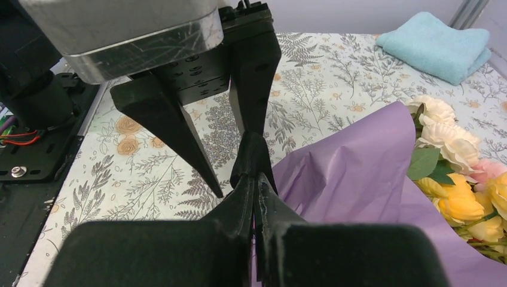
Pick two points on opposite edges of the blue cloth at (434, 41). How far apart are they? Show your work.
Real size: about 16.4 cm
Endpoints: (400, 27), (483, 63)
Size in the image = sqrt((483 - 400)^2 + (63 - 27)^2) = 90 px
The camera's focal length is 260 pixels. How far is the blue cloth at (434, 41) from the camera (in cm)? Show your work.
Depth = focal length * real size / size in the image = 260 * 16.4 / 90 = 47.4 cm
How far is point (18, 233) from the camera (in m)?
0.26
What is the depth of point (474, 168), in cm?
28.1
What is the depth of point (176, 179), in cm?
31.0
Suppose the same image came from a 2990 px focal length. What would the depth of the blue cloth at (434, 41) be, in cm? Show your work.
Depth = focal length * real size / size in the image = 2990 * 16.4 / 90 = 544.8 cm
